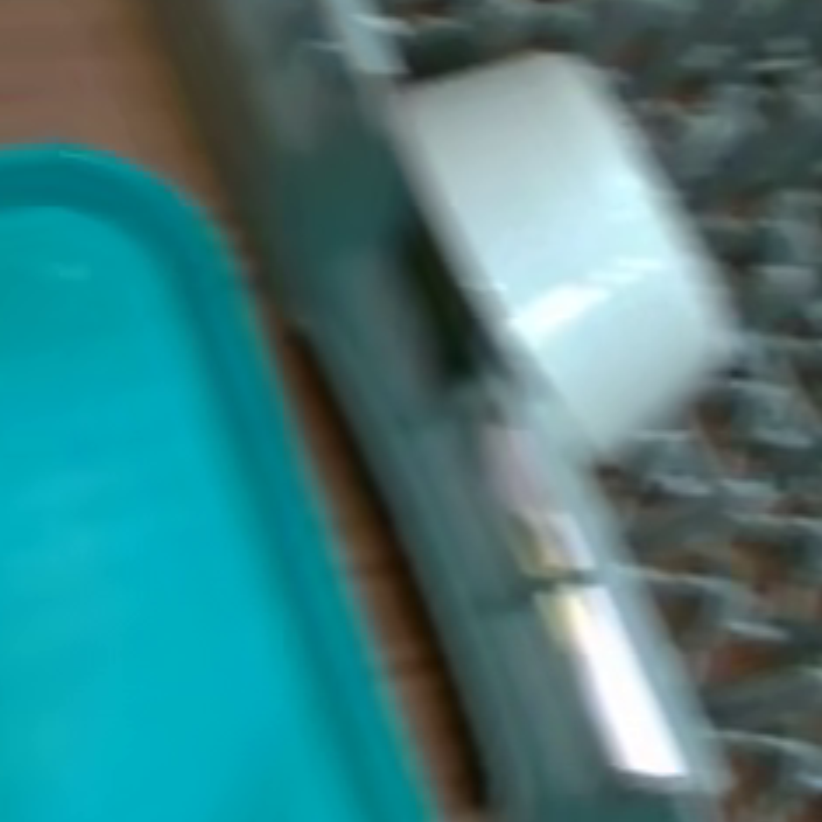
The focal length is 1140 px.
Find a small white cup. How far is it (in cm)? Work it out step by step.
Pixel: (550, 204)
Endpoints: (471, 70), (667, 413)
Apparent size = sqrt((667 - 471)^2 + (413 - 70)^2) = 395 px
Physical size: about 10.1 cm
Depth = focal length * physical size / apparent size = 1140 * 10.1 / 395 = 29.1 cm
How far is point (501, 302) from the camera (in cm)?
26.5
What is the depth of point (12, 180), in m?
0.333
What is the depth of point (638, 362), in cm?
27.8
